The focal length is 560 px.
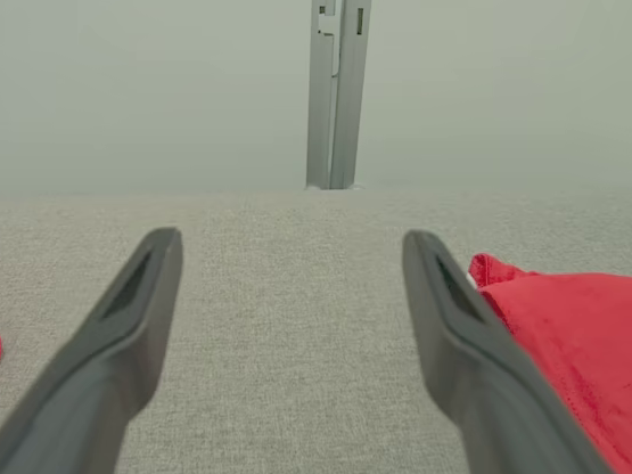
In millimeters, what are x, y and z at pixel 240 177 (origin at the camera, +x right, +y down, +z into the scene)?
(-117, -94, 850)

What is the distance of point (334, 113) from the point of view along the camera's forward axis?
2.708 feet

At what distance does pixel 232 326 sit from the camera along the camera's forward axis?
33.5 cm

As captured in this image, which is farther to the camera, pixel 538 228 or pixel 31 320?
pixel 538 228

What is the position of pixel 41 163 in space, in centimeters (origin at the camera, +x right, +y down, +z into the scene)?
(-40.8, -11.0, 78.8)

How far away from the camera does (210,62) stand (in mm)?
759

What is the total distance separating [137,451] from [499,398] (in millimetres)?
224

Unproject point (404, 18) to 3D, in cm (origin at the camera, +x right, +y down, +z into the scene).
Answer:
(12.4, -30.7, 77.5)

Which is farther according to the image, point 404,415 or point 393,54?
point 393,54

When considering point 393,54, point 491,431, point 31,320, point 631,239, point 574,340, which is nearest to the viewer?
point 491,431

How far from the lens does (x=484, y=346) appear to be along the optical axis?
0.278 feet

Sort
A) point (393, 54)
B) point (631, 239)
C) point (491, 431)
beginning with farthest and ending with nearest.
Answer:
point (393, 54) > point (631, 239) > point (491, 431)

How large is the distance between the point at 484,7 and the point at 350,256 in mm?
546

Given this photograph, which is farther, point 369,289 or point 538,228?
point 538,228

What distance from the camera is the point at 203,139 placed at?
2.661 ft

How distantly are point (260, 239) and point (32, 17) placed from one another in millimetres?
517

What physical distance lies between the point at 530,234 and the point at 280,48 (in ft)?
1.51

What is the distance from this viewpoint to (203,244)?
0.42m

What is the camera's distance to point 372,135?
85.2cm

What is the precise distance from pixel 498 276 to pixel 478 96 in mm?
593

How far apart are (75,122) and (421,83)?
20.05 inches

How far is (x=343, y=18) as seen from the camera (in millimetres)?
762

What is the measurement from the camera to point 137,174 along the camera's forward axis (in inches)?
32.33
